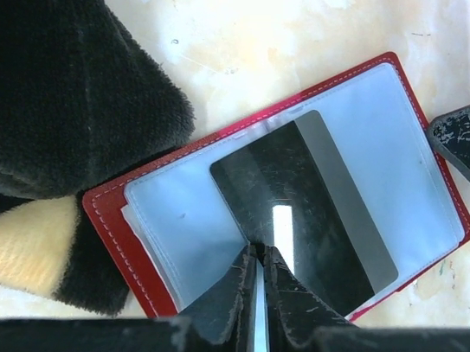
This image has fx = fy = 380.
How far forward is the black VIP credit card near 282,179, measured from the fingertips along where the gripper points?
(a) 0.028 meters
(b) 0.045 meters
a
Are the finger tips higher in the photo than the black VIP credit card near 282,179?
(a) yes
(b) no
b
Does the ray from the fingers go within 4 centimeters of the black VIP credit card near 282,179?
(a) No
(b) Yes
b
